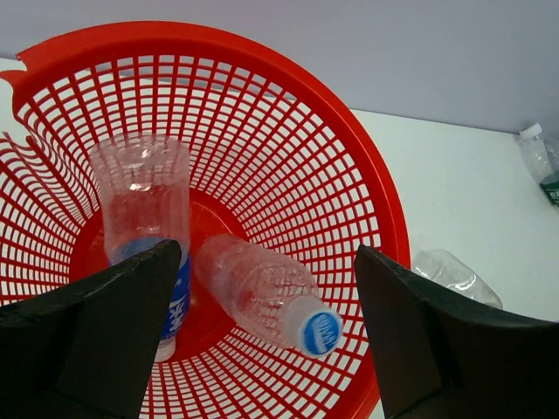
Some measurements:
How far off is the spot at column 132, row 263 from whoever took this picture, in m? Approximately 0.114 meters
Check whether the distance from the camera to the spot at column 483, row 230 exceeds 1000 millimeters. No
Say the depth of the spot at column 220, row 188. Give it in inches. Approximately 13.5 inches
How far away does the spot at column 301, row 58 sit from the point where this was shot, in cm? Approximately 40.4 centimeters
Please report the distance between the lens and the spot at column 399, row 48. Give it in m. Approximately 0.402 meters
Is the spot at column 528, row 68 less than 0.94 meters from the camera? Yes
